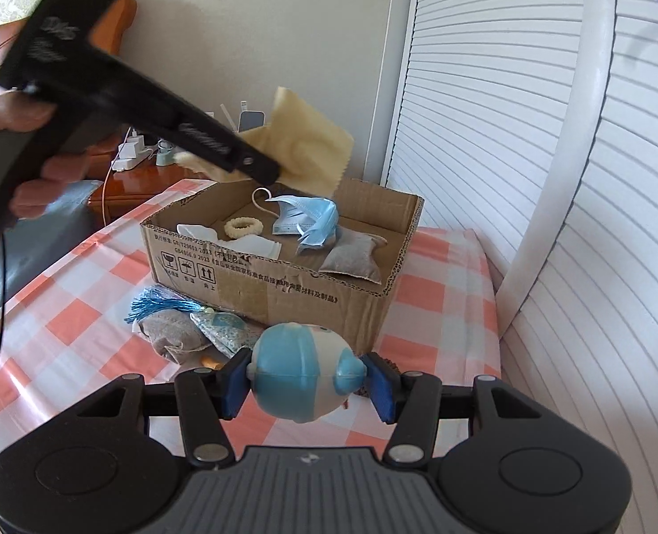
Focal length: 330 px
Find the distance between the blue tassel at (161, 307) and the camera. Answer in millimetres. 308 mm
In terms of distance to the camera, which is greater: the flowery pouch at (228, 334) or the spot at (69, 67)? The flowery pouch at (228, 334)
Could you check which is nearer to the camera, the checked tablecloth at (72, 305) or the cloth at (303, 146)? The cloth
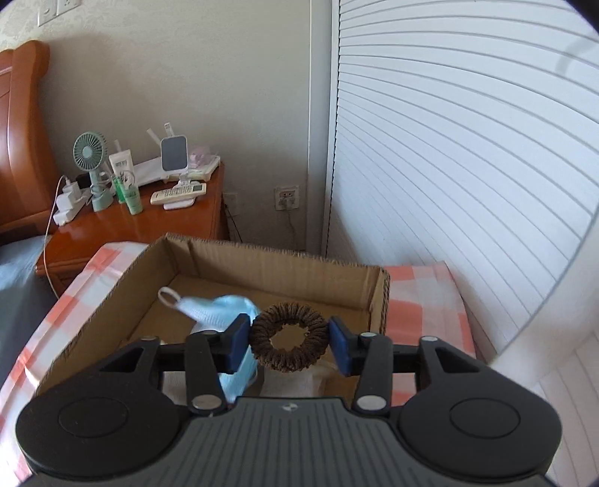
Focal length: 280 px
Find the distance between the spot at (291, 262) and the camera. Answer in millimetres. 276 mm
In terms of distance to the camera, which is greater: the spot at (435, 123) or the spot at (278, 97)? The spot at (278, 97)
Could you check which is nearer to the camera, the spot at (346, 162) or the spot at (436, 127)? The spot at (436, 127)
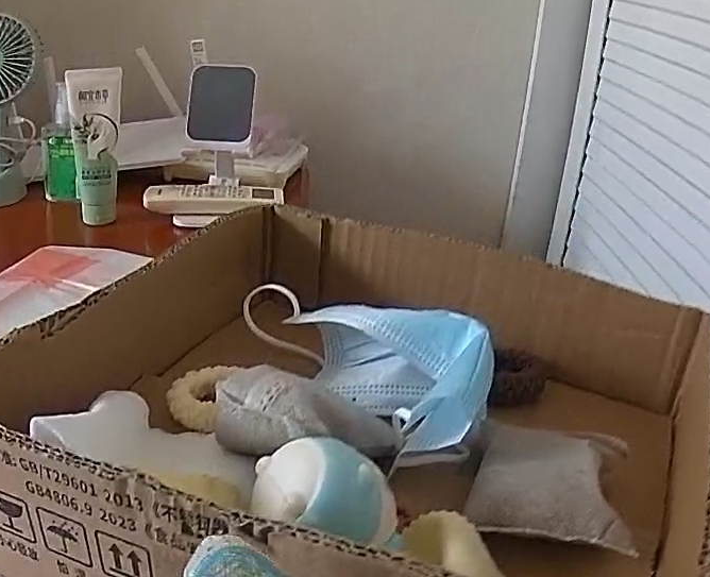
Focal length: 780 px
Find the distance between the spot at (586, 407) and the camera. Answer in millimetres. 393 mm
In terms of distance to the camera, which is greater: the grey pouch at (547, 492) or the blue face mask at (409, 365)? The blue face mask
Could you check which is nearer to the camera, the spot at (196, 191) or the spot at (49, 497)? The spot at (49, 497)
